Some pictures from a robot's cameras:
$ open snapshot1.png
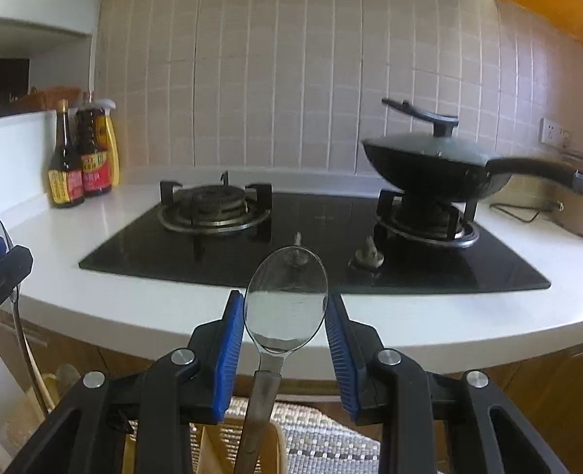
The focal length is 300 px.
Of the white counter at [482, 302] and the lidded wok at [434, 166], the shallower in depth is the white counter.
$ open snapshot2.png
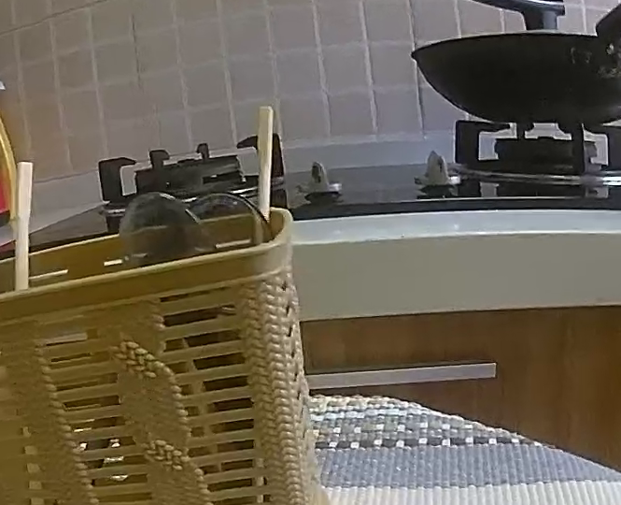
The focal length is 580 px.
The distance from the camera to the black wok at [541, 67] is 517 millimetres.
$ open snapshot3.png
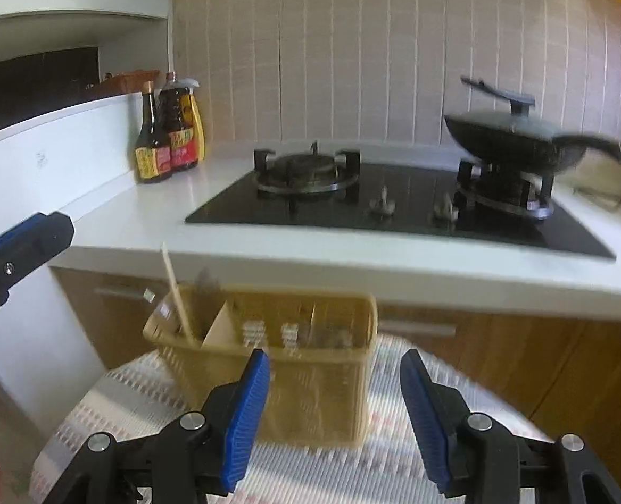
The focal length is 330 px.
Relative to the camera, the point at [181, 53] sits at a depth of 840 millimetres.
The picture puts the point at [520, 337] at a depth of 392 millimetres.
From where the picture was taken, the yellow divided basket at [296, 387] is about 232 millimetres away.
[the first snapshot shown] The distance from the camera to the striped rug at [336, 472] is 225 millimetres.
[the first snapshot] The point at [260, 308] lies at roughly 122 millimetres from the camera.
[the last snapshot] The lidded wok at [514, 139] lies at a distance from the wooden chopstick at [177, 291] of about 524 millimetres.
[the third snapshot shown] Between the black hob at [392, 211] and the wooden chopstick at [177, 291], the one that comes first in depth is the wooden chopstick.
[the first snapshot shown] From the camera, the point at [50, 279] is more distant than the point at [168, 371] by 245 millimetres.
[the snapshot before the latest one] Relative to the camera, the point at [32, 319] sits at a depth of 174 millimetres.
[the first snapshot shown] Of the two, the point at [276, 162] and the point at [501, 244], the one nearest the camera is the point at [501, 244].
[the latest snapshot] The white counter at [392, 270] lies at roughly 369 millimetres from the camera.
